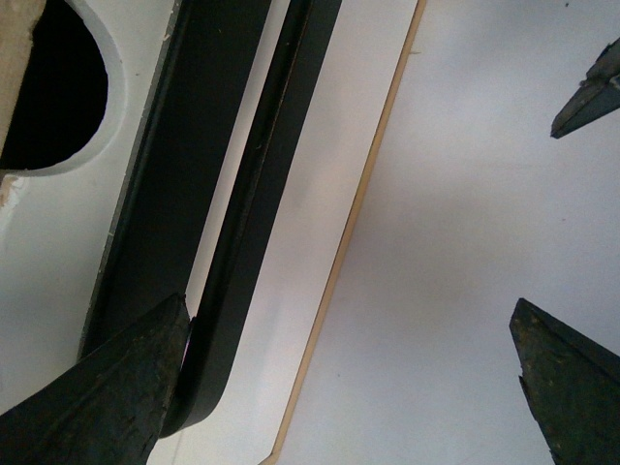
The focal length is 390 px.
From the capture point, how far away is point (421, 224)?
9.61 inches

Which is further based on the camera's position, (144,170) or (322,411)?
(322,411)

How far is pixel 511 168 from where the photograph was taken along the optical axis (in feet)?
0.74

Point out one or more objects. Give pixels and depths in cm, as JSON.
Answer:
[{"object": "semicircular notch", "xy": [53, 92], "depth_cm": 8.0}, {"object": "drawer", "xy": [53, 263], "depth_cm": 8.5}]

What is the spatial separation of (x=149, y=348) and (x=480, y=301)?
0.20m

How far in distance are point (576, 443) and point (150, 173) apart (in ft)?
0.36

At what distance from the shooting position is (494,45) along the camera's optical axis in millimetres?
236

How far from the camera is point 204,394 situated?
9.4 cm

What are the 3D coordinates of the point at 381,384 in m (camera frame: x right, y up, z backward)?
(0.045, -0.092, -0.244)

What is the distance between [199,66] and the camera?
9.4 cm

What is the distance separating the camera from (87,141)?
3.51 inches

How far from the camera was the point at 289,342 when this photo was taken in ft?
0.76

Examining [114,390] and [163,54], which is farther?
[163,54]

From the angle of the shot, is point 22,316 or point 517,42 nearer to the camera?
point 22,316

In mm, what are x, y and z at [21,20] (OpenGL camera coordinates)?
(-49, 37, -65)

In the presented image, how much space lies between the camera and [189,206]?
103mm

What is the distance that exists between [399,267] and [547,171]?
10.0 centimetres

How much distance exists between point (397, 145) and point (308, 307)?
12.1 centimetres
